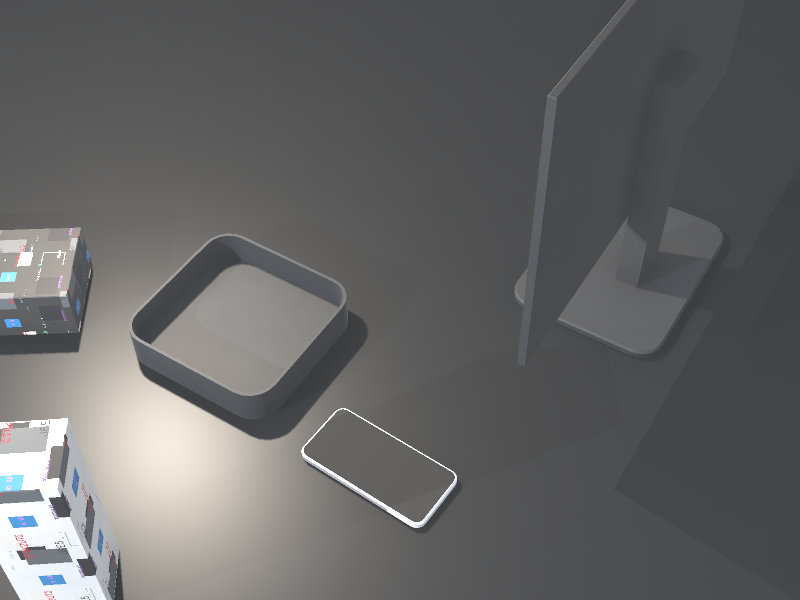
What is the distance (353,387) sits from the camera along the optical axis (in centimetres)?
116.0

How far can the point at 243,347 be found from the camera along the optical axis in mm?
1192

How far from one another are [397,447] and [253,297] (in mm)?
253

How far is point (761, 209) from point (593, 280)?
0.241m

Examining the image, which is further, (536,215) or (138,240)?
(138,240)

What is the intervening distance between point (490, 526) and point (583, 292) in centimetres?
30.1

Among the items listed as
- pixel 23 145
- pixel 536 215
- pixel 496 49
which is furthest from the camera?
pixel 496 49

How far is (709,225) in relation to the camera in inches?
50.94

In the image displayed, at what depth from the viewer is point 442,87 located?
1.476m

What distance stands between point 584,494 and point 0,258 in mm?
649

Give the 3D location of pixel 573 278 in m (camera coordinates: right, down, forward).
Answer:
(0.164, -0.020, 1.076)

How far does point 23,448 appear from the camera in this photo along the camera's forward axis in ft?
2.847

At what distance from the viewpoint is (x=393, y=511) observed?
3.469 feet

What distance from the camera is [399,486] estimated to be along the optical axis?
107.4 centimetres

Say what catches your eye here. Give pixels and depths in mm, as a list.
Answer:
- phone (380, 467): 1088 mm
- monitor (622, 175): 1081 mm

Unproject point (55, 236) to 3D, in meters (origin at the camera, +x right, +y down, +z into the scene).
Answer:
(-0.369, -0.068, 1.222)

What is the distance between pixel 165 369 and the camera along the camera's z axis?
116.0cm

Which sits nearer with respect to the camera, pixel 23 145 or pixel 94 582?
pixel 94 582
